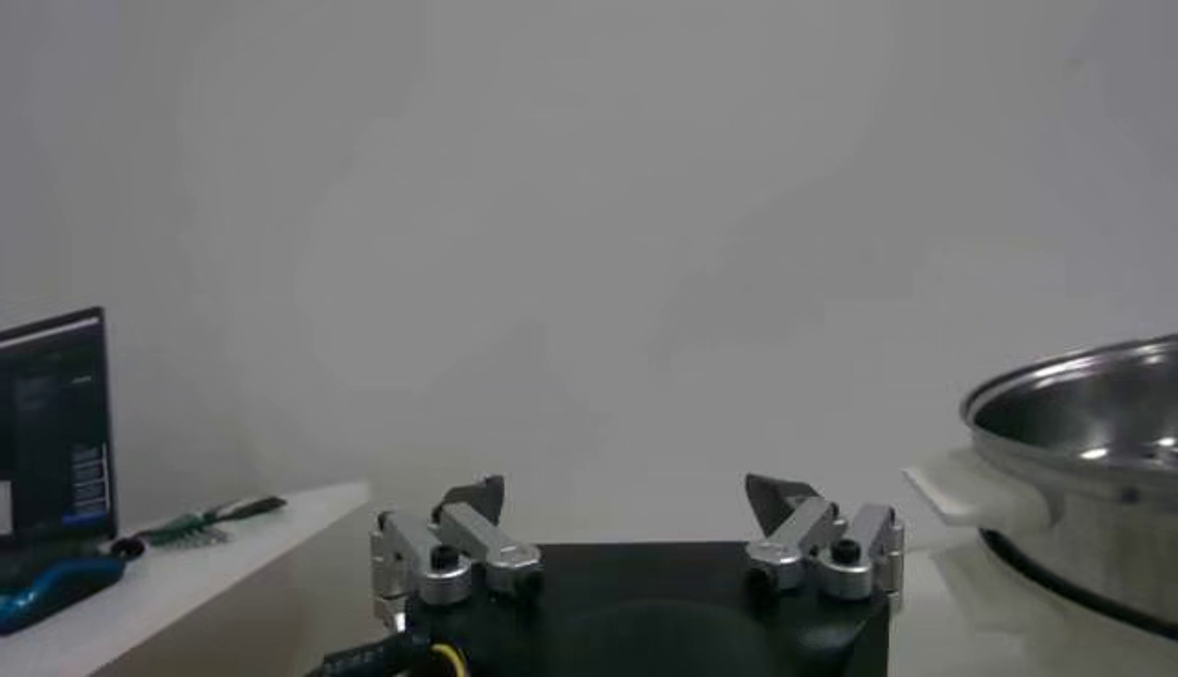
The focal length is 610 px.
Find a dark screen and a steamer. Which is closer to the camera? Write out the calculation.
Dark screen: pixel (52, 433), depth ~ 64.3 cm
Steamer: pixel (1085, 470), depth ~ 26.0 cm
Comparison: 26.0 < 64.3
Answer: steamer
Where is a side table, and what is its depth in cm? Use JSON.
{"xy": [177, 573], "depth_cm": 46.6}
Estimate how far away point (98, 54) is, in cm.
77.9
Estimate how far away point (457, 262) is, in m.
0.714
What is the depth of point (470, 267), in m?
0.712
